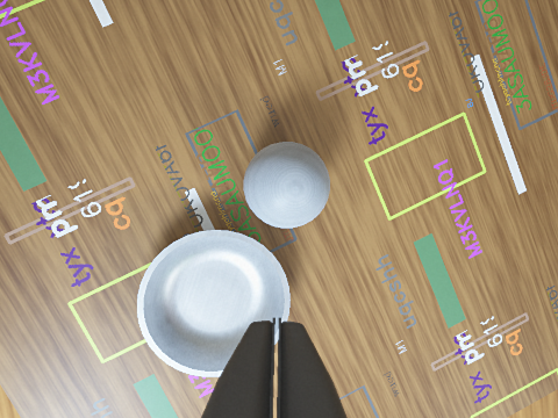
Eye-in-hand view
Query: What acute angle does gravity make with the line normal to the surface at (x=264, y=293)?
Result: 39 degrees
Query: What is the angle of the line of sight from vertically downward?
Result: 12 degrees
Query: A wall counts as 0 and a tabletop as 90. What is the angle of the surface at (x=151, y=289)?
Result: 35 degrees
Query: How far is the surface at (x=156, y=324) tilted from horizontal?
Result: 53 degrees
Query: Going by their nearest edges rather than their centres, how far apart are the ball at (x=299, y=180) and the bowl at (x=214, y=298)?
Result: 1.1 cm
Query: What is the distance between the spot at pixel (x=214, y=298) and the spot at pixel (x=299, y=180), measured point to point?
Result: 8.5 cm
